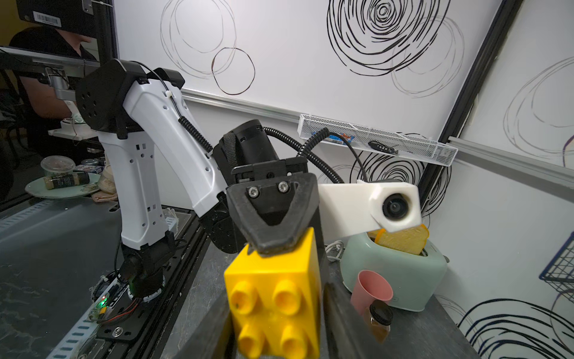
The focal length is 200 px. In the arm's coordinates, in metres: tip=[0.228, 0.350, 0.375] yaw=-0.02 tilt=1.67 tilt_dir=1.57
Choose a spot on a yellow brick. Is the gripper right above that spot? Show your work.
Yellow brick: at (277, 298)
Where the gripper would land: (282, 293)
Error right in the picture ≈ -0.007 m
Error up in the picture ≈ -0.022 m
Picture right, in the arm's axes = (cos(yaw), sin(yaw)) = (cos(-0.02), sin(-0.02)) = (1.000, -0.020)
Picture up, in the arm's axes = (-sin(yaw), cos(yaw)) = (0.020, 1.000)
Move = error right × picture right + error up × picture up = -0.007 × (1.000, -0.020) + (-0.022) × (0.020, 1.000) = (-0.007, -0.022) m
New position = tip + move = (0.228, 0.350) + (-0.007, -0.022) = (0.221, 0.328) m
Distance to move = √((-0.007)² + (-0.022)²) = 0.023 m
Lined up (within 0.02 m)? 0.023 ≥ 0.02, so no
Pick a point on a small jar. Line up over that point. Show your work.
Small jar: at (380, 317)
Where the gripper would land: (282, 293)
Error right in the picture ≈ 0.254 m
Error up in the picture ≈ 0.210 m (measured in the arm's xy plane; from this camera angle, the point appears below the landing spot)
Picture right, in the arm's axes = (cos(yaw), sin(yaw)) = (cos(-0.02), sin(-0.02)) = (1.000, -0.020)
Picture up, in the arm's axes = (-sin(yaw), cos(yaw)) = (0.020, 1.000)
Move = error right × picture right + error up × picture up = 0.254 × (1.000, -0.020) + 0.210 × (0.020, 1.000) = (0.258, 0.205) m
New position = tip + move = (0.228, 0.350) + (0.258, 0.205) = (0.486, 0.555) m
Distance to move = √(0.258² + 0.205²) = 0.330 m
Lined up before moving (within 0.02 m)? 0.330 ≥ 0.02, so no
